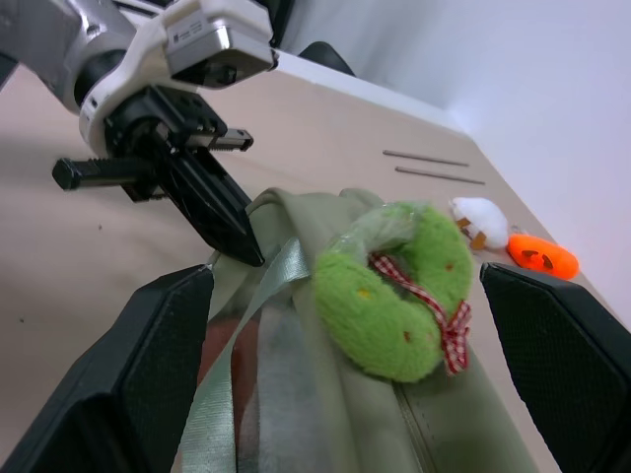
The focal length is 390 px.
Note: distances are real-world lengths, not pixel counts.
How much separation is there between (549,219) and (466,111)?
12.03 inches

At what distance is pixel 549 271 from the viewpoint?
1.643 ft

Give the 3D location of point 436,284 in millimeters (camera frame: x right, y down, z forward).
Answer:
(45, 17, 140)

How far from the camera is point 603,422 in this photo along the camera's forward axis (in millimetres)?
62

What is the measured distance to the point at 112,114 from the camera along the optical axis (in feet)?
0.620

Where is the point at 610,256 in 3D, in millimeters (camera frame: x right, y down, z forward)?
(421, 29, 537)

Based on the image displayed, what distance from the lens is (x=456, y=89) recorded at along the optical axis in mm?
844

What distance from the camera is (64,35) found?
0.647ft

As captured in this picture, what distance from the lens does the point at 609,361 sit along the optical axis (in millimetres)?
61

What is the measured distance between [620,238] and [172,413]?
0.646 meters

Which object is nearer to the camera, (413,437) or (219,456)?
(413,437)

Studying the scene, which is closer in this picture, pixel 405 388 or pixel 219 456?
pixel 405 388

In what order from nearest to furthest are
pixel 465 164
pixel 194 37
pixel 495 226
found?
pixel 194 37
pixel 495 226
pixel 465 164

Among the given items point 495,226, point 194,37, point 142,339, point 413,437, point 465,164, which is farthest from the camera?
point 465,164

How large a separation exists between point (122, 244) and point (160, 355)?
25.1 centimetres

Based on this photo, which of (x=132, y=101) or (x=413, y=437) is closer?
(x=413, y=437)

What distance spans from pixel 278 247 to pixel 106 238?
0.566 feet

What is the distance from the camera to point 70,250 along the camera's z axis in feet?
0.890

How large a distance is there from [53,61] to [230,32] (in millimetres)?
108

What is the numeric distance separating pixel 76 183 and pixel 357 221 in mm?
121

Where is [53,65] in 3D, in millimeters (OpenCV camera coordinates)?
(-136, -91, 204)

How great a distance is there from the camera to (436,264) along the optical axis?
0.142 meters

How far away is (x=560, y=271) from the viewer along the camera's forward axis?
50.3 cm
